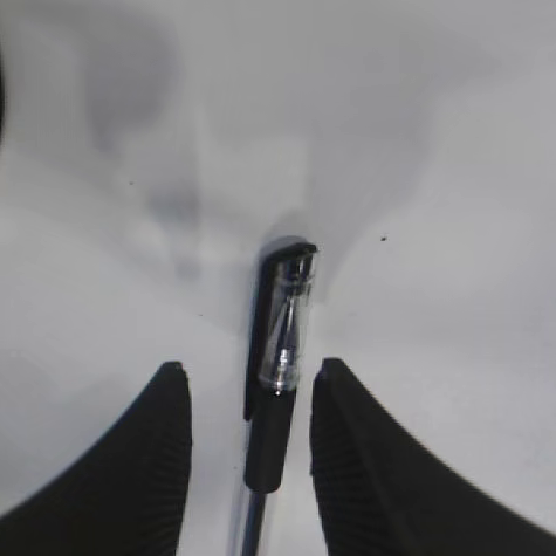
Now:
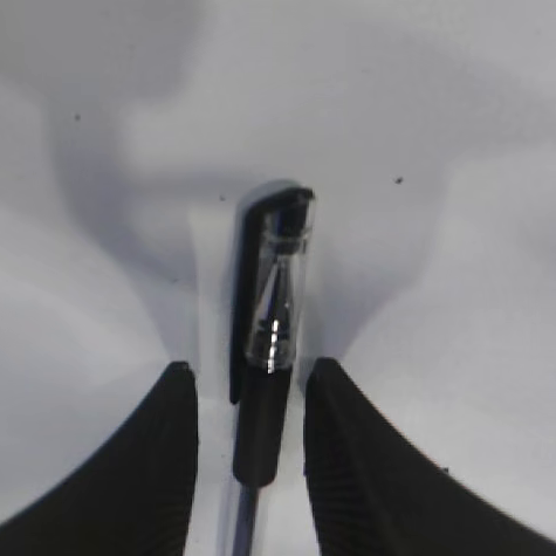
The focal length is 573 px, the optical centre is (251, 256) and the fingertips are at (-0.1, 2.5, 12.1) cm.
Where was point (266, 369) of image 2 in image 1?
[275, 390]
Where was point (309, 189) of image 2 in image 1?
[313, 244]
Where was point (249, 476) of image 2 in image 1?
[258, 484]
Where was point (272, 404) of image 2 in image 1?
[279, 421]
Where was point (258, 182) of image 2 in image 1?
[274, 236]
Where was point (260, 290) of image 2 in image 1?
[272, 324]
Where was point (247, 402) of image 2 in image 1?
[259, 419]
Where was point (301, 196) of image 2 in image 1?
[307, 249]
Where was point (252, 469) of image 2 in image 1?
[260, 478]
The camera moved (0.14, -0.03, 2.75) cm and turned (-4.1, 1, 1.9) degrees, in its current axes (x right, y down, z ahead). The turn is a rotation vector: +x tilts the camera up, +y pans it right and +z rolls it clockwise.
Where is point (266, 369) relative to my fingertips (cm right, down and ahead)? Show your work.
Match in image 1: (275, 390)
Lens distortion: small
Without the rotation = (275, 390) rotated by (4.1, -1, -1.9) degrees = (268, 347)
Disparity in y = 347 - 369 = -22 px
Pixels from centre = 347 - 256 = 91 px
Depth = (focal length * move down - pixels from centre * move ahead) / disparity = (573 * (-0.03) - 91 * 2.75) / (-22) = (-17.19 - 250.25) / (-22) = -267.44 / (-22) = 12.2 cm
Right of the camera = (x - centre x) * depth / focal length = (266 - 251) * 12.2 / 573 = 0.3 cm
Down from the camera = (y - centre y) * depth / focal length = (369 - 256) * 12.2 / 573 = 2.4 cm
From the fingertips = (right, down, depth) - fingertips = (0.3, 2.4, 12.2) - (-0.1, 2.5, 12.1) = (0.4, -0.1, 0.1) cm
Between the fingers? yes
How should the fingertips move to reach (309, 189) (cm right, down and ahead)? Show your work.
Match in image 1: (313, 244)
Lens distortion: small
Without the rotation = (313, 244) rotated by (4.1, -1, -1.9) degrees = (302, 201)
Disparity in y = 201 - 189 = 12 px
Pixels from centre = 201 - 256 = -55 px
Depth = (focal length * move down - pixels from centre * move ahead) / disparity = (573 * (-0.03) - (-55) * 2.75) / 12 = (-17.19 - (-151.25)) / 12 = 134.06 / 12 = 11.2 cm
Right of the camera = (x - centre x) * depth / focal length = (309 - 251) * 11.2 / 573 = 1.1 cm
Down from the camera = (y - centre y) * depth / focal length = (189 - 256) * 11.2 / 573 = -1.3 cm
From the fingertips = (right, down, depth) - fingertips = (1.1, -1.3, 11.2) - (-0.1, 2.5, 12.1) = (1.2, -3.8, -0.9) cm
Between the fingers? no
